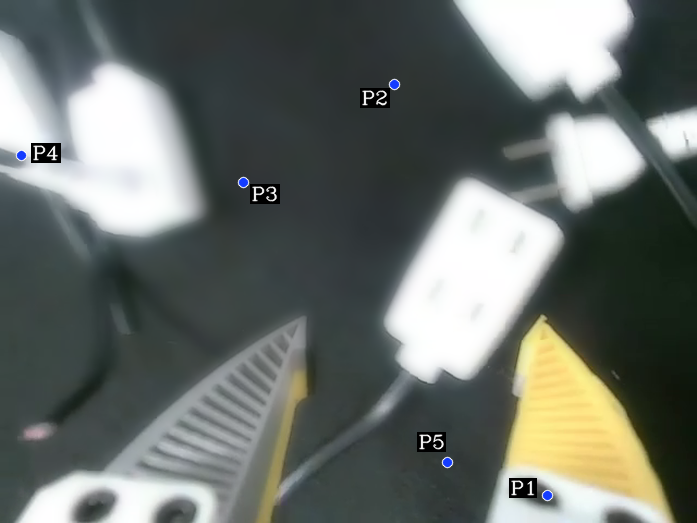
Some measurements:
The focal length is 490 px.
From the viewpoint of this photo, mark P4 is 0.126 m away.
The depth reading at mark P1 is 0.072 m.
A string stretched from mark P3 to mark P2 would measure 0.060 m.
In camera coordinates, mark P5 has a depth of 0.156 m.
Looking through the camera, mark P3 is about 0.172 m away.
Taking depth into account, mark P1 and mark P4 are 0.136 m apart.
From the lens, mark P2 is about 0.158 m away.
